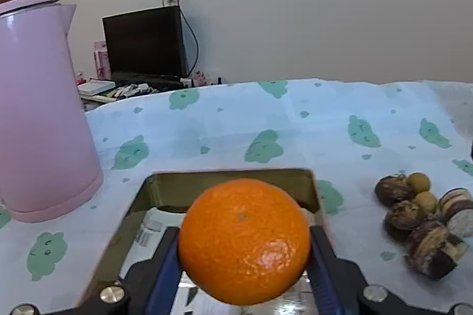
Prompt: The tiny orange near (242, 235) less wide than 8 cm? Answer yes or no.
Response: Yes

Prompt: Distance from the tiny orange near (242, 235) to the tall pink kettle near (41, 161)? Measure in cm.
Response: About 26.8 cm

